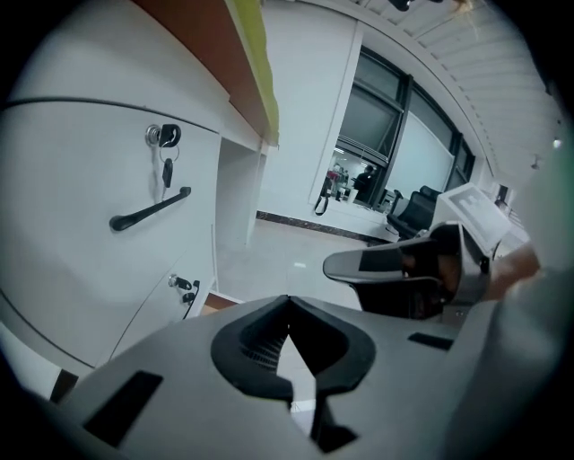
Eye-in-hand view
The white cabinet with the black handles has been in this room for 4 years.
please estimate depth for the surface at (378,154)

1.38 meters

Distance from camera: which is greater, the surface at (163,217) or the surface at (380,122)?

the surface at (380,122)

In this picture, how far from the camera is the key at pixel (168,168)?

0.09 meters

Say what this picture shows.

A wide-angle view from a gripper shows a white cabinet with keys in its locks, in a room with an office chair and dark-framed windows.

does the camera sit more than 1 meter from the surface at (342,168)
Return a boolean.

true

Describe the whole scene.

A gripper with black jaws fills the bottom of the view, next to a white cabinet with black handles and keys hanging from its locks. Another dark gripper-like device is on the right, with a hand or arm close to it. Behind them are a pale floor, a white wall, dark-framed windows and a black office chair.

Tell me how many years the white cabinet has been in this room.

The white cabinet has been in this room for 4 years.

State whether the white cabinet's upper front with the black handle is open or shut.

The cabinet's upper front is shut.

